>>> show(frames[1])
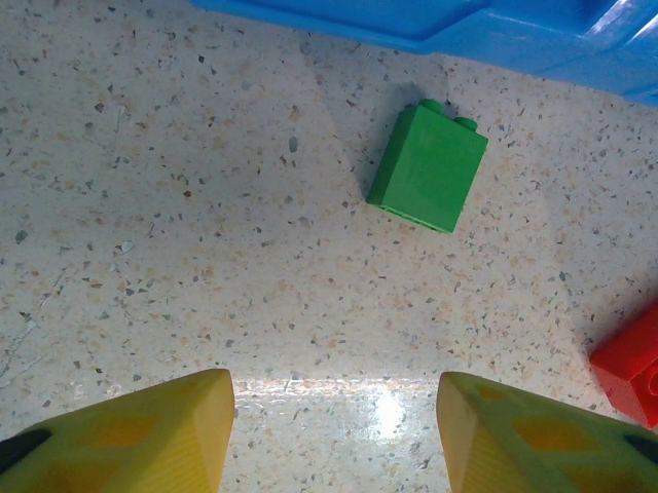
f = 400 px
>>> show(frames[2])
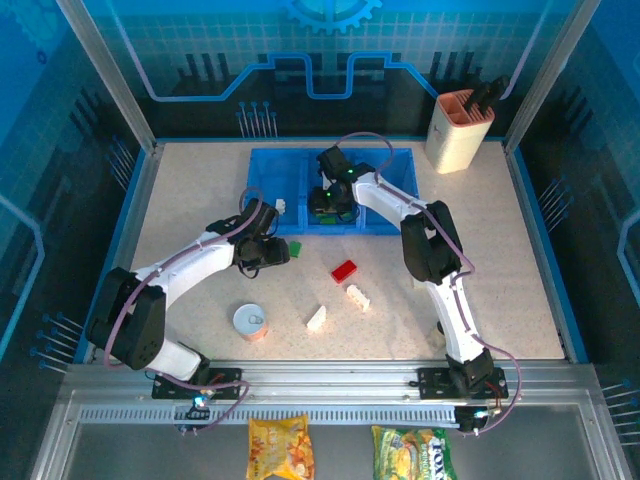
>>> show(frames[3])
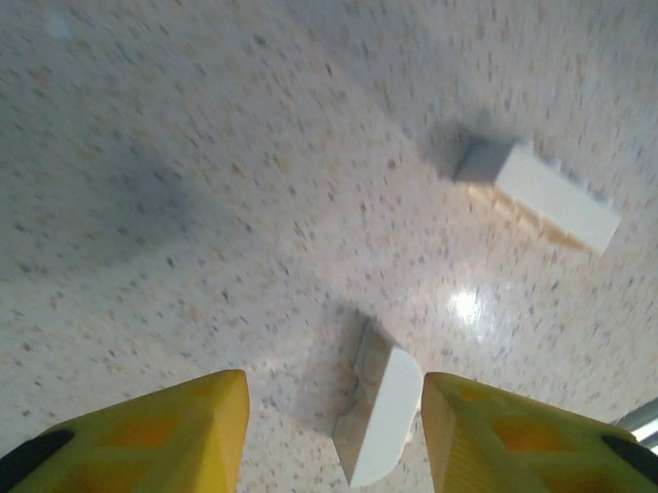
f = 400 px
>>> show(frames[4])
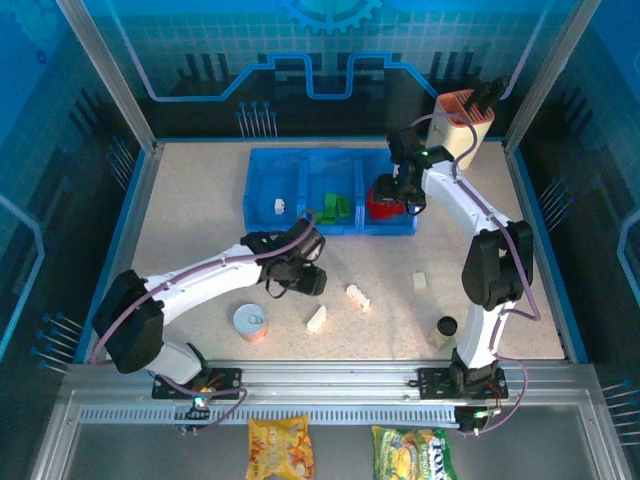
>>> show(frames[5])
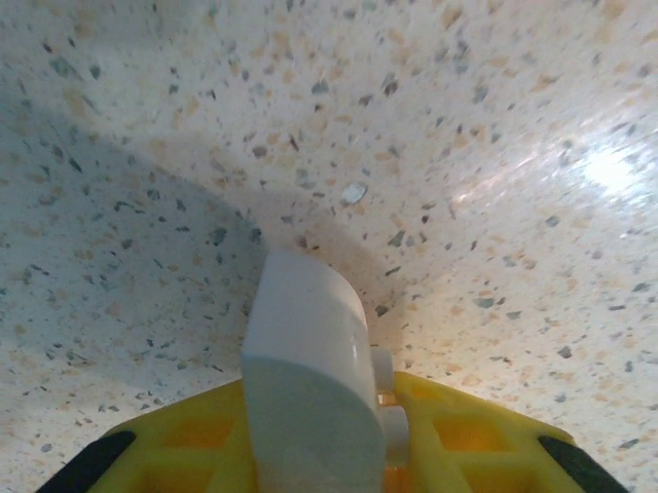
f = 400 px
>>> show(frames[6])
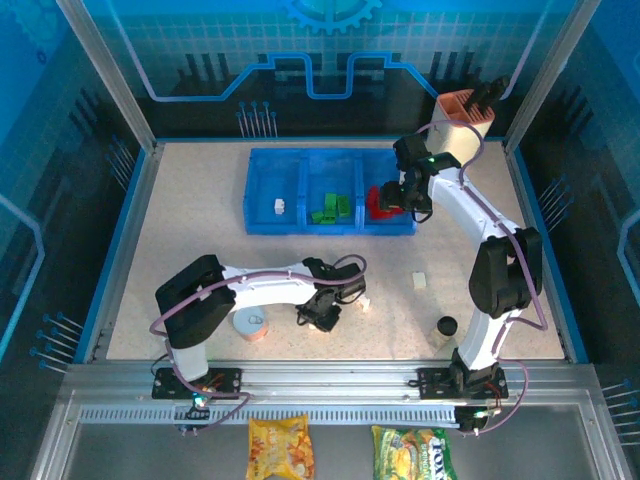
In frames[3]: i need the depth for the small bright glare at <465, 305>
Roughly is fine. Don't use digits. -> Twenty centimetres.
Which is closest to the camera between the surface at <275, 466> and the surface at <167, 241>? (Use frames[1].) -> The surface at <167, 241>.
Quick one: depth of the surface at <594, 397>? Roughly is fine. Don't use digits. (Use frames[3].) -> Twenty-three centimetres.
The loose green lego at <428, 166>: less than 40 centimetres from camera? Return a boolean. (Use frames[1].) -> True
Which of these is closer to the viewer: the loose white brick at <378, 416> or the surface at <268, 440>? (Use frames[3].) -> The loose white brick at <378, 416>.
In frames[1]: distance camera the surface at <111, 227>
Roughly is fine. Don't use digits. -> Fourteen centimetres.
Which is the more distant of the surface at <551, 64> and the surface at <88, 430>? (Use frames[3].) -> The surface at <551, 64>.
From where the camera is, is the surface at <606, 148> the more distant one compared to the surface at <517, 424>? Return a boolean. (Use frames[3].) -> True
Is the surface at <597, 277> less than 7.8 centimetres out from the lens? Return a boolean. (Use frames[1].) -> False
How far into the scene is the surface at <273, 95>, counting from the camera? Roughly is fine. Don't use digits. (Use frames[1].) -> Fourteen centimetres.
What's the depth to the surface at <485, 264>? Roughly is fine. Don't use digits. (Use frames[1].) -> Seventeen centimetres.
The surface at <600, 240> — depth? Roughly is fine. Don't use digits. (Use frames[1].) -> Nineteen centimetres.
